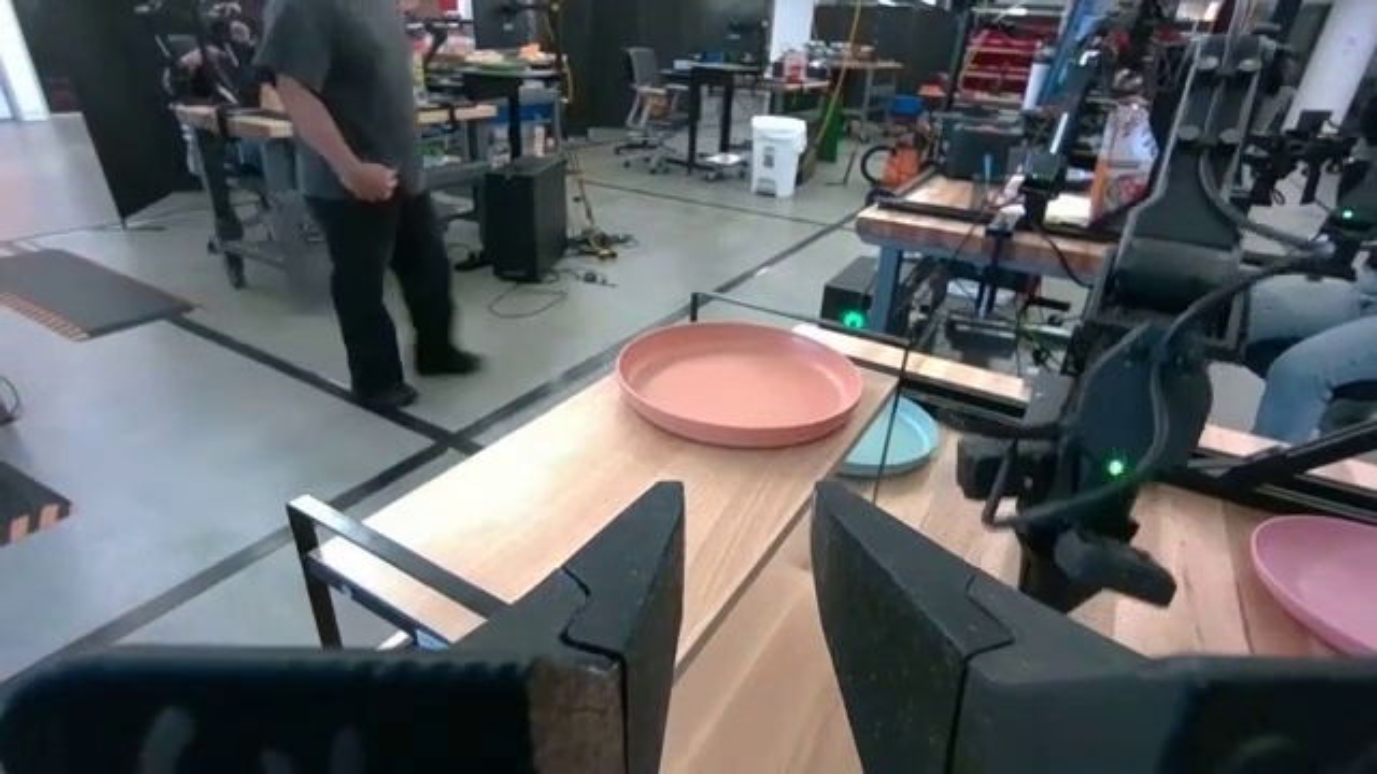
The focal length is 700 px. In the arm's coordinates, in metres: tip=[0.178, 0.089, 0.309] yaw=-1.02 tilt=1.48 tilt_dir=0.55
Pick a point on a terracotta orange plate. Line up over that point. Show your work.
Terracotta orange plate: at (747, 388)
Where the gripper would land: below the image
Error right in the image ≈ 0.038 m
Error up in the image ≈ 0.412 m
Image right, in the arm's axes = (cos(yaw), sin(yaw)) = (cos(-1.02), sin(-1.02)) = (0.523, -0.852)
Image up, in the arm's axes = (-sin(yaw), cos(yaw)) = (0.852, 0.523)
Move = error right × image right + error up × image up = 0.038 × (0.523, -0.852) + 0.412 × (0.852, 0.523) = (0.371, 0.183) m
Target = tip + move = (0.178, 0.089) + (0.371, 0.183) = (0.549, 0.272) m
Distance to move = √(0.371² + 0.183²) = 0.414 m
Lined up before moving (within 0.02 m)? 0.414 ≥ 0.02, so no
